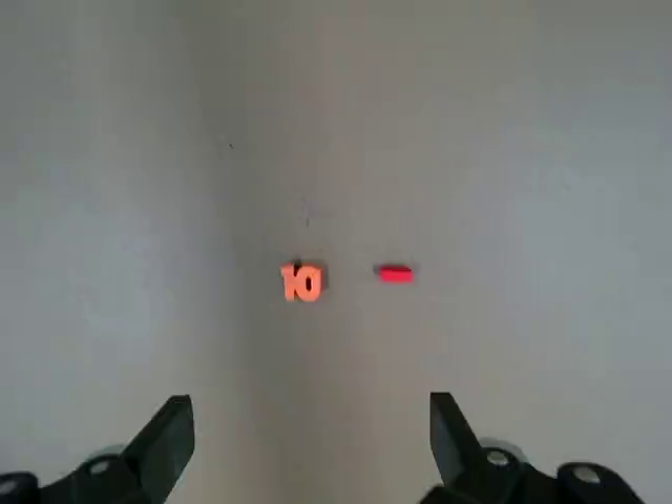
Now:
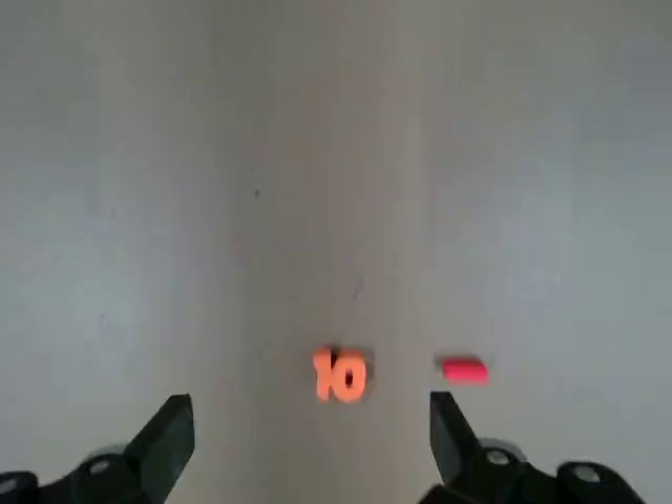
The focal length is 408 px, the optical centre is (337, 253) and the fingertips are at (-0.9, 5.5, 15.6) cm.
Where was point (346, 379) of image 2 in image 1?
[306, 284]
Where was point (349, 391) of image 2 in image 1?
[309, 292]
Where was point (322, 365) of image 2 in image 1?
[287, 274]
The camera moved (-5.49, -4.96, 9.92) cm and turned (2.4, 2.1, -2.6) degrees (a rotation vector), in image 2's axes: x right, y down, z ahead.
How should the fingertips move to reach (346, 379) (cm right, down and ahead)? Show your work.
In image 1: (306, 284)
Lens distortion: small
With the camera's turn undone = (306, 284) rotated by (-2.4, -2.1, 2.6) degrees = (289, 300)
Parallax in y = 300 - 379 = -79 px
Pixels from centre = 300 - 253 = 47 px
Depth = (focal length * move down - pixels from centre * move ahead) / parallax = (408 * (-4.96) - 47 * 9.92) / (-79) = (-2023.68 - 466.24) / (-79) = -2489.92 / (-79) = 31.5 cm
Right of the camera = (x - centre x) * depth / focal length = (346 - 337) * 31.5 / 408 = 0.7 cm
Down from the camera = (y - centre y) * depth / focal length = (379 - 253) * 31.5 / 408 = 9.7 cm
Offset = (right, down, depth) - fingertips = (0.7, 9.7, 31.5) - (-0.9, 5.5, 15.6) = (1.6, 4.2, 15.9) cm
Between the fingers? no
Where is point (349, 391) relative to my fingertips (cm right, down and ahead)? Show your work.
In image 1: (309, 292)
Lens distortion: small
With the camera's turn undone = (309, 292) rotated by (-2.4, -2.1, 2.6) degrees = (292, 308)
Parallax in y = 308 - 391 = -83 px
Pixels from centre = 308 - 253 = 55 px
Depth = (focal length * move down - pixels from centre * move ahead) / parallax = (408 * (-4.96) - 55 * 9.92) / (-83) = (-2023.68 - 545.6) / (-83) = -2569.28 / (-83) = 31.0 cm
Right of the camera = (x - centre x) * depth / focal length = (349 - 337) * 31.0 / 408 = 0.9 cm
Down from the camera = (y - centre y) * depth / focal length = (391 - 253) * 31.0 / 408 = 10.5 cm
Offset = (right, down, depth) - fingertips = (0.9, 10.5, 31.0) - (-0.9, 5.5, 15.6) = (1.8, 5.0, 15.4) cm
Between the fingers? no
